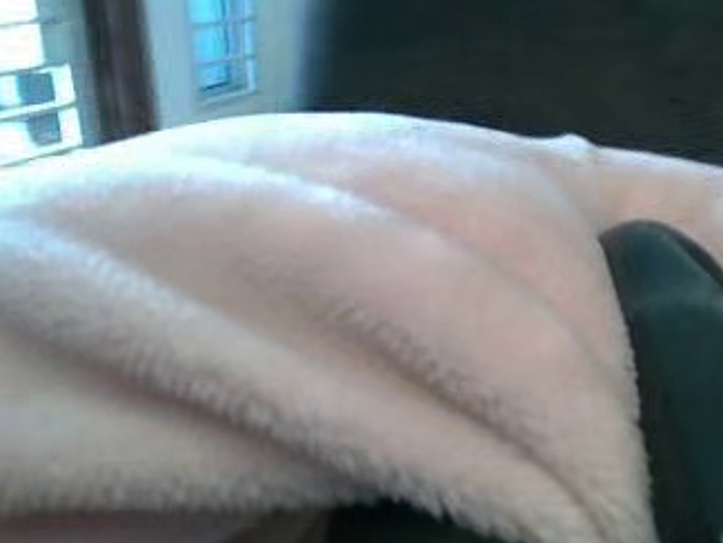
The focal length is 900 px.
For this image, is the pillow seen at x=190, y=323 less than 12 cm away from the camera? Yes.
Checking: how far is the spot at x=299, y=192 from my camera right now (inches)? That's 2.6 in.
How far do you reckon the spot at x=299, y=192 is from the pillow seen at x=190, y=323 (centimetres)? Somewhere around 1.3 cm.
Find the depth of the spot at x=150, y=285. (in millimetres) Looks like 64 mm.
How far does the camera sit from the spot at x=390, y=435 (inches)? 2.2 in, roughly.
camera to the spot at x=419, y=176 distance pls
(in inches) Depth: 2.7 in.
